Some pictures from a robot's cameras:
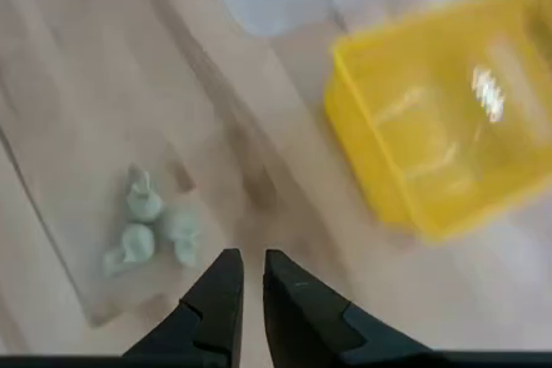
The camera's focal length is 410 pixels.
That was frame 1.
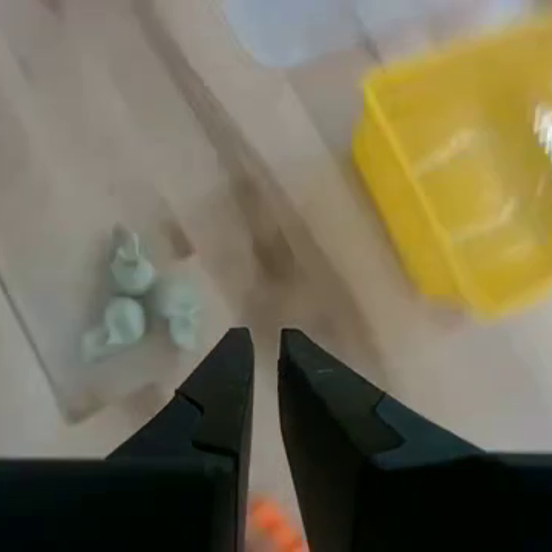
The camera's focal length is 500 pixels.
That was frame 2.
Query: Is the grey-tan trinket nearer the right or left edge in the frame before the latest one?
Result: Left
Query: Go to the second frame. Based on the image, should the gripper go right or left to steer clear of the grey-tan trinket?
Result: Right
